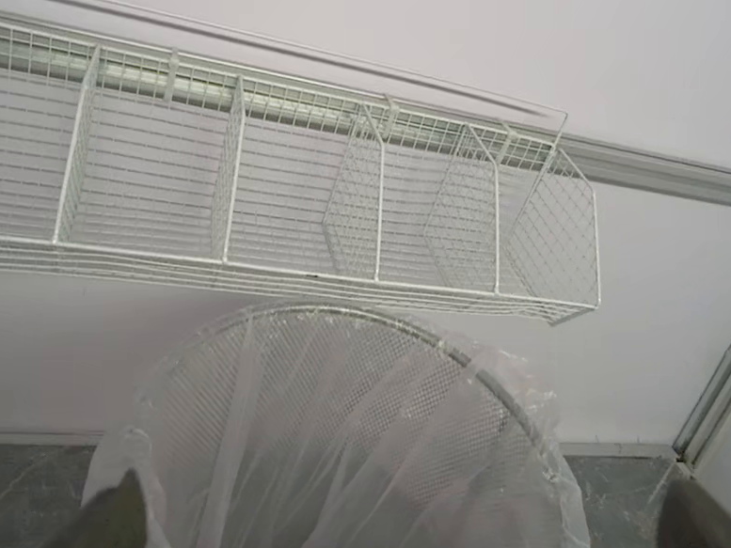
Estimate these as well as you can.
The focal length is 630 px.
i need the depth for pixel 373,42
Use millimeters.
Maybe 556 mm.
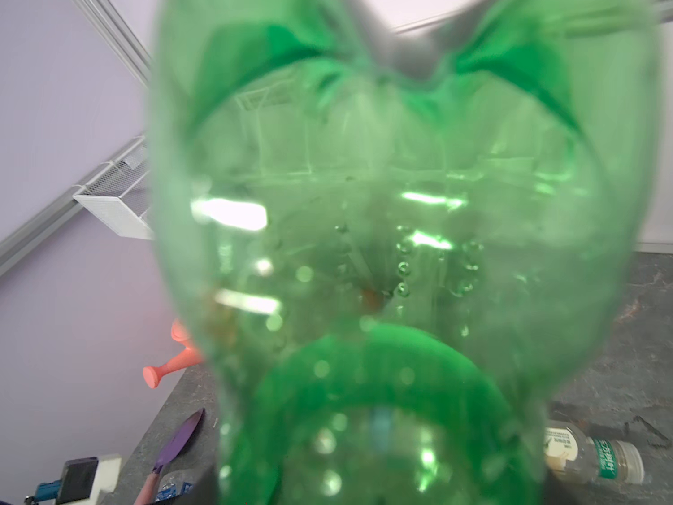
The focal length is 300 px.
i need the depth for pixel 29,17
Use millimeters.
Maybe 576 mm.
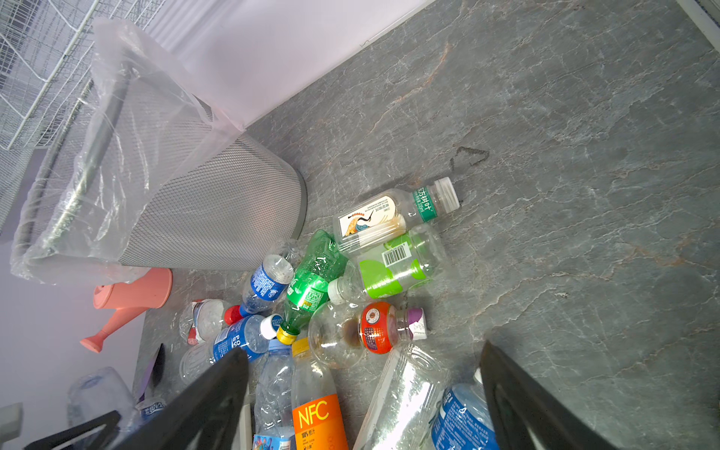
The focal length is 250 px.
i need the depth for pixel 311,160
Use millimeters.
Maybe 495 mm.
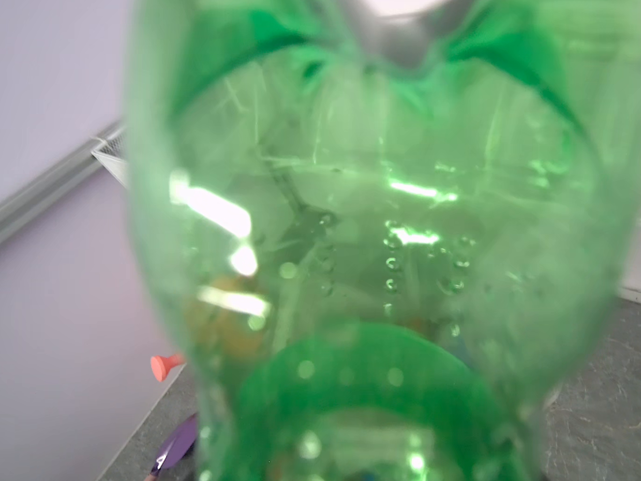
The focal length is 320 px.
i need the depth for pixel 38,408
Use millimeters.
Maybe 581 mm.
